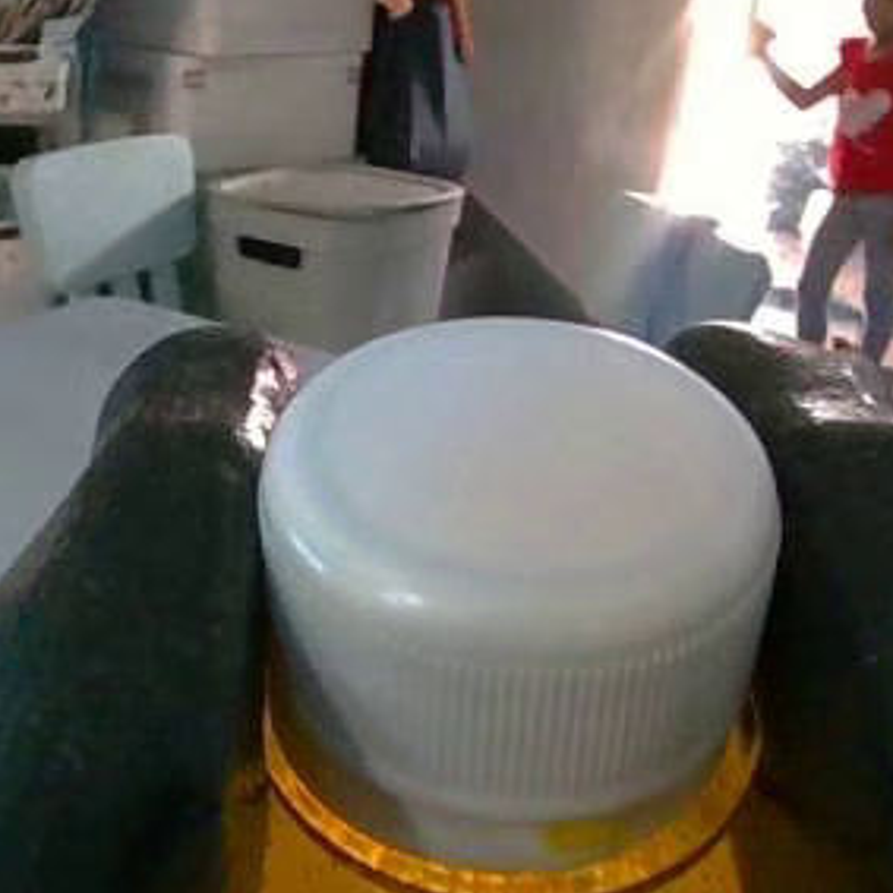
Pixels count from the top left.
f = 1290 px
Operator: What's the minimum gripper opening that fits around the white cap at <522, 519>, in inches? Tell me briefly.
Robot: Somewhere near 1.0 in.
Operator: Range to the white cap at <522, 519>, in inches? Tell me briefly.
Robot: Maybe 2.5 in.
